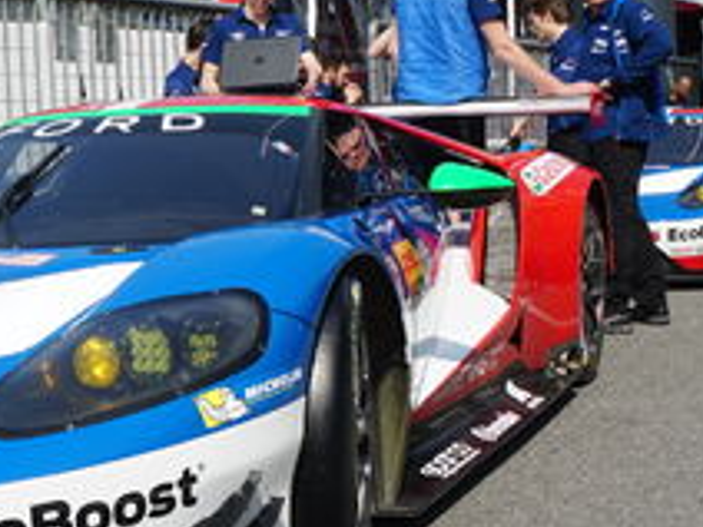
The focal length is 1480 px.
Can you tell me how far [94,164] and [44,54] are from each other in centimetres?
415

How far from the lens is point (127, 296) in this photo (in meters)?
2.65

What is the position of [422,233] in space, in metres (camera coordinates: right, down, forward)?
(0.18, -0.08, 3.98)

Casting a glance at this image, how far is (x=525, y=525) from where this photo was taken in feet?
12.2

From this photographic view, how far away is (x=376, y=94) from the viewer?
1191 cm

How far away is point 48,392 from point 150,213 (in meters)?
1.03

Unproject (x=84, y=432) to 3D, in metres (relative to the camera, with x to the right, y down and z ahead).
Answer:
(-0.42, 0.27, 2.32)

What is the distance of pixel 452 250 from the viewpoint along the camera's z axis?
13.8 feet

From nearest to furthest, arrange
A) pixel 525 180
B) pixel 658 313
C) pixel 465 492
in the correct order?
pixel 465 492 → pixel 525 180 → pixel 658 313

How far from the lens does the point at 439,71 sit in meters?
6.74

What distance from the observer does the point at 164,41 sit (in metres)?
8.72

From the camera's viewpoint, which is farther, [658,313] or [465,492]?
[658,313]

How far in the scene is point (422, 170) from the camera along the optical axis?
14.9 ft

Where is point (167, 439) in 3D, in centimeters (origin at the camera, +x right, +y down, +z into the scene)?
(-30, 28, 237)

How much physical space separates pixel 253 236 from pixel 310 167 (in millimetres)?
560

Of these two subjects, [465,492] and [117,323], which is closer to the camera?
[117,323]

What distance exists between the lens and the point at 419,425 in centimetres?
372

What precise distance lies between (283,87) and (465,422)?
1.78 m

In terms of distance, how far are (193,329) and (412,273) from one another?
1.24 meters

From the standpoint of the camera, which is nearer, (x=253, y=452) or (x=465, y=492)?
(x=253, y=452)

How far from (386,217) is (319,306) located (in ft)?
3.12

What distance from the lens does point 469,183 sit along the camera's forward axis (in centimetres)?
372

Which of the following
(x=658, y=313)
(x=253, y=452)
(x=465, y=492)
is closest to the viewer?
(x=253, y=452)
